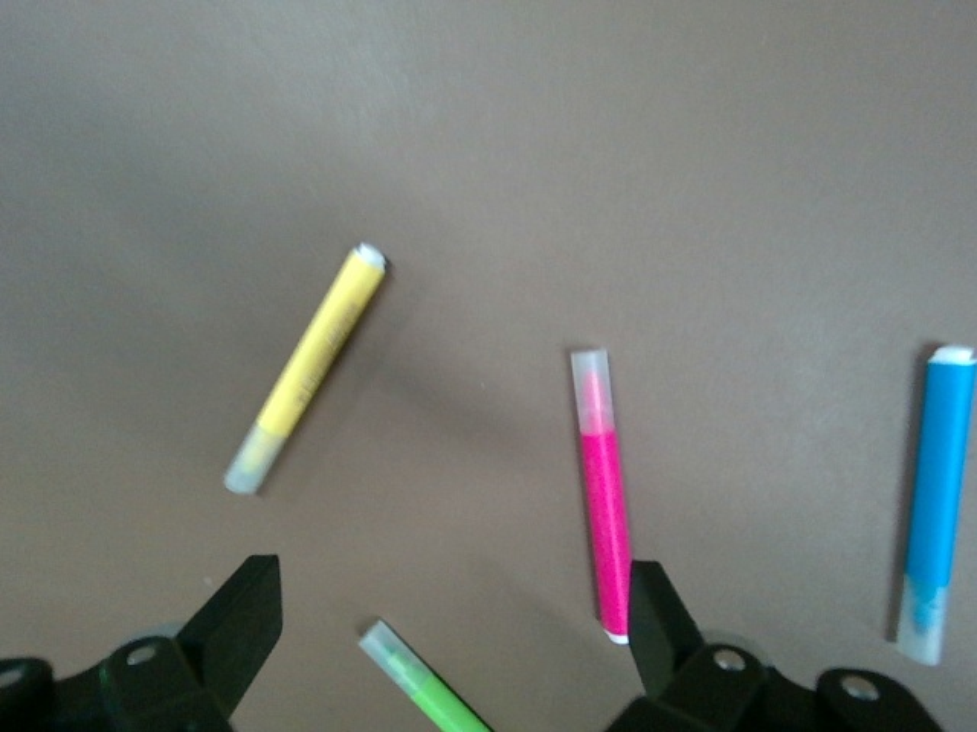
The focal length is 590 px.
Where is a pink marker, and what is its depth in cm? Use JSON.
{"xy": [591, 374], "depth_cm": 25.6}
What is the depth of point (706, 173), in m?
0.245
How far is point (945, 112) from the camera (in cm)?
23.0
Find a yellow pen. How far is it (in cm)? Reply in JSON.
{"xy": [364, 267], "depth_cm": 26.0}
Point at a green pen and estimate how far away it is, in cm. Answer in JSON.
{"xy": [429, 693], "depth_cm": 27.9}
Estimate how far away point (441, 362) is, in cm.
27.0
